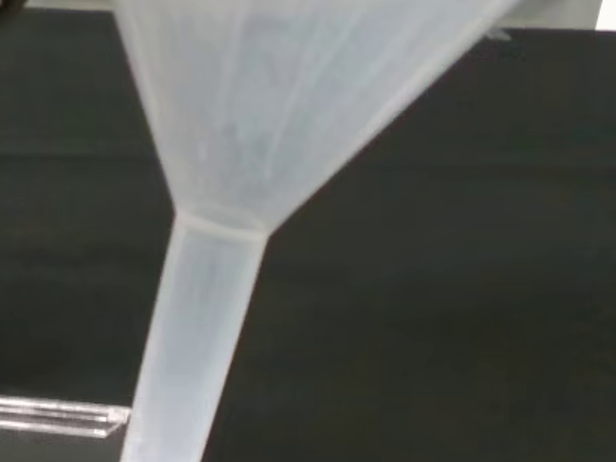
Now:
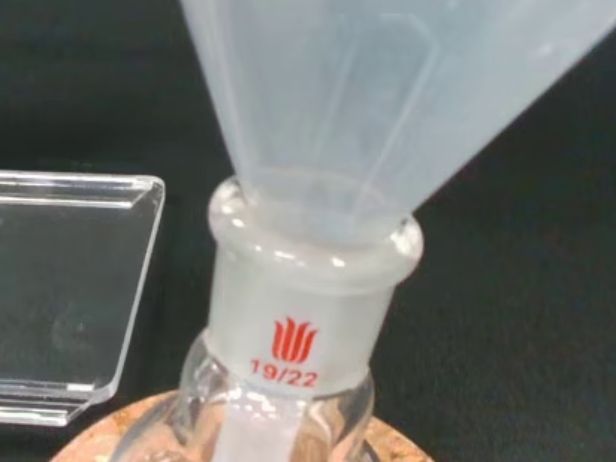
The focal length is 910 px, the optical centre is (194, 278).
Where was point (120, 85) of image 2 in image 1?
[95, 301]
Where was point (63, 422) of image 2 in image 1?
out of view
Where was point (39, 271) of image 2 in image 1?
out of view
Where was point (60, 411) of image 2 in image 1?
out of view
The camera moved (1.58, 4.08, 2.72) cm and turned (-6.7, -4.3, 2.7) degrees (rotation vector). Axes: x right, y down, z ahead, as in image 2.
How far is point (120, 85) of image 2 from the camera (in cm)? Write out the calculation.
Match in image 1: (95, 301)
Lens distortion: small
With the camera's turn undone = (95, 301) rotated by (6.7, 4.3, -2.7) degrees = (162, 198)
Parallax in y = 198 - 85 = 113 px
Pixels from centre = 198 - 278 = -80 px
Depth = (focal length · move down - pixels from centre · move ahead) / parallax = (910 · 4.08 - (-80) · 2.72) / 113 = (3712.8 - (-217.6)) / 113 = 3930.4 / 113 = 34.8 cm
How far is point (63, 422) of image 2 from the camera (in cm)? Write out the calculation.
Match in image 1: out of view, so can't triangulate
Depth ≈ 20.9 cm
